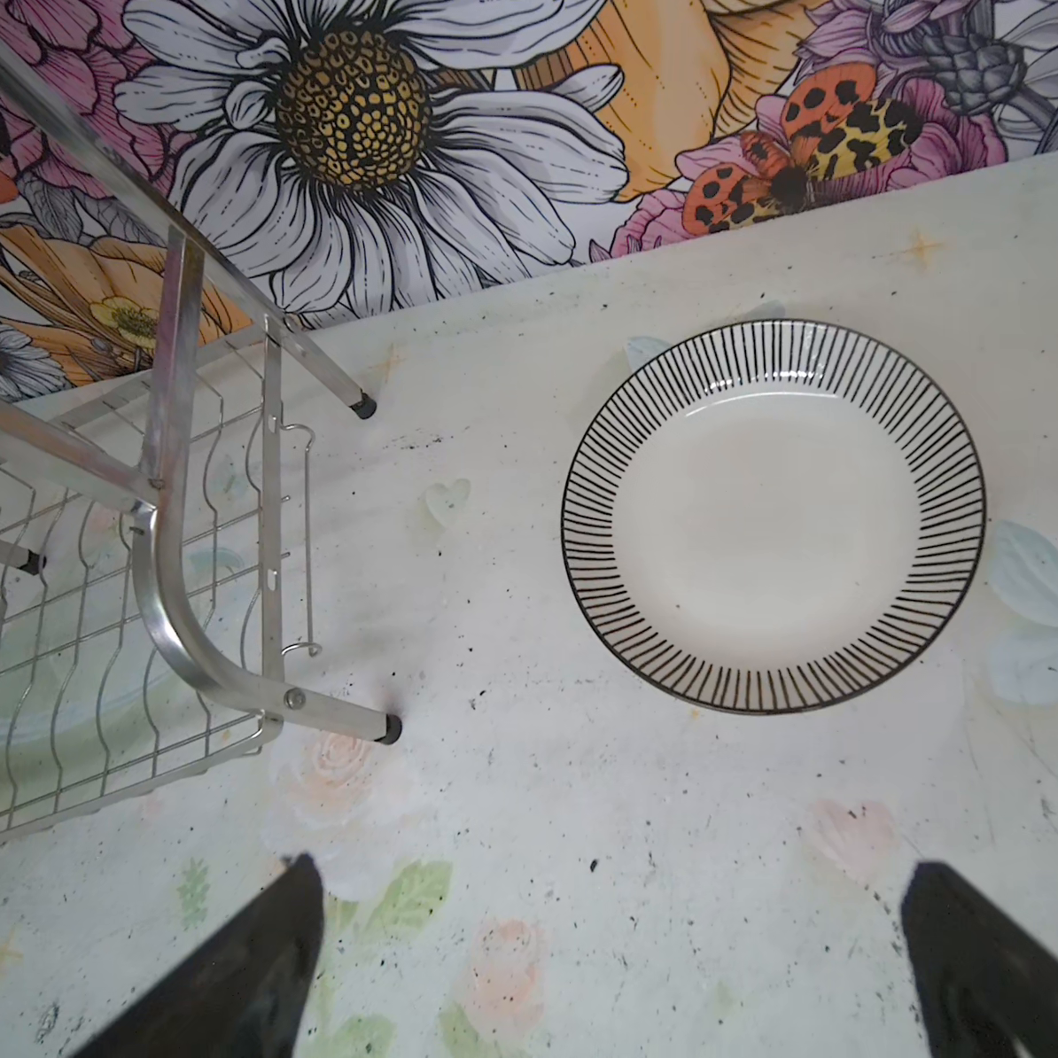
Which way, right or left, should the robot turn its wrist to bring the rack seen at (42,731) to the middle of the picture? Left.
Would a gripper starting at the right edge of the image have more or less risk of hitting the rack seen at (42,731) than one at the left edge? Less.
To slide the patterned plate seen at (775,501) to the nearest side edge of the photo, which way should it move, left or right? Right.
